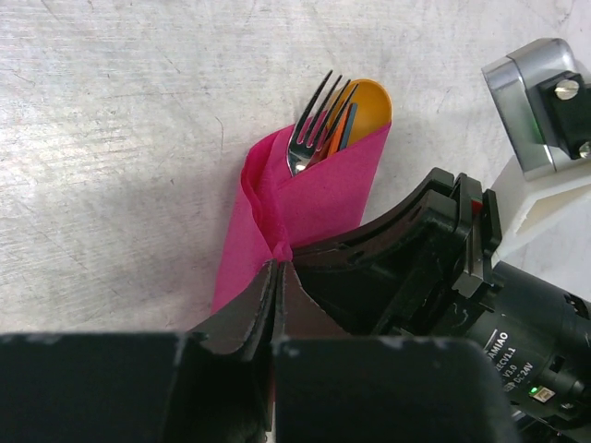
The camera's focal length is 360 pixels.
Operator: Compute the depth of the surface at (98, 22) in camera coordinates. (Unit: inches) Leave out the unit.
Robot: 6.8
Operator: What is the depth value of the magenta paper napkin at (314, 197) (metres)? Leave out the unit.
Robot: 0.224
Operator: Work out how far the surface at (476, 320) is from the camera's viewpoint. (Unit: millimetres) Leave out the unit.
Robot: 128
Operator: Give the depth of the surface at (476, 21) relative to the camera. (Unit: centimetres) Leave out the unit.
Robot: 28.2
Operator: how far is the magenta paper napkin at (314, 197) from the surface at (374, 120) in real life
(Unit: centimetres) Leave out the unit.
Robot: 6.8
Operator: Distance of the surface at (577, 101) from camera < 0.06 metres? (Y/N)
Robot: N.
